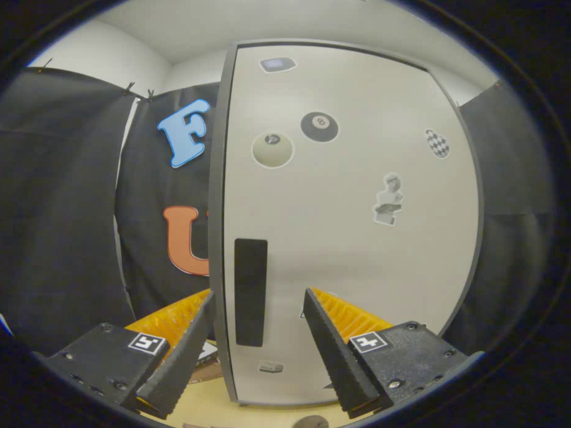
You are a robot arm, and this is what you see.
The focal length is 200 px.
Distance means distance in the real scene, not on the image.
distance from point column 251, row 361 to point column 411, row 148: 39 cm
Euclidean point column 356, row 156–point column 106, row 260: 97 cm
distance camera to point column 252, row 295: 21 cm
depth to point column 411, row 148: 21 cm
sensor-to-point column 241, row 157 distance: 22 cm
